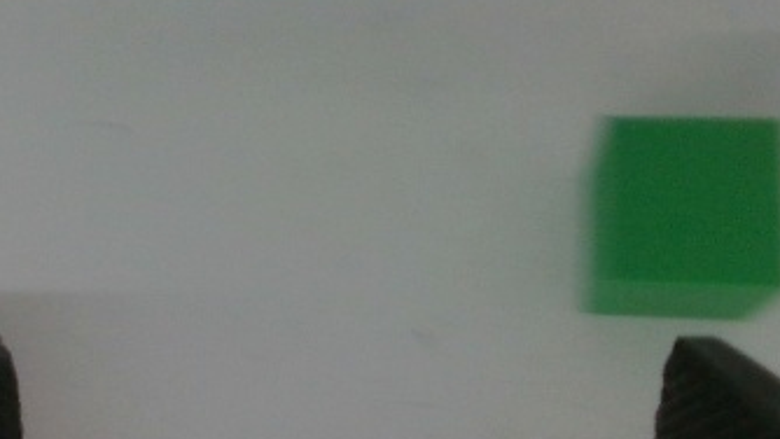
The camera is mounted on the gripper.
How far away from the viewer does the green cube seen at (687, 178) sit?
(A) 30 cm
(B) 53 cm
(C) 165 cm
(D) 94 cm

(A) 30 cm

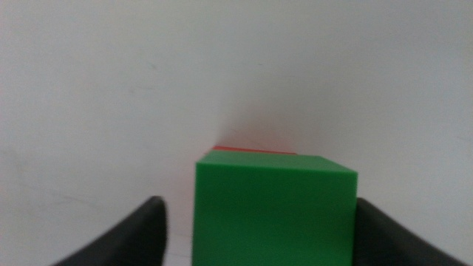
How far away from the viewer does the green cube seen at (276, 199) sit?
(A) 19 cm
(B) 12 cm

(B) 12 cm

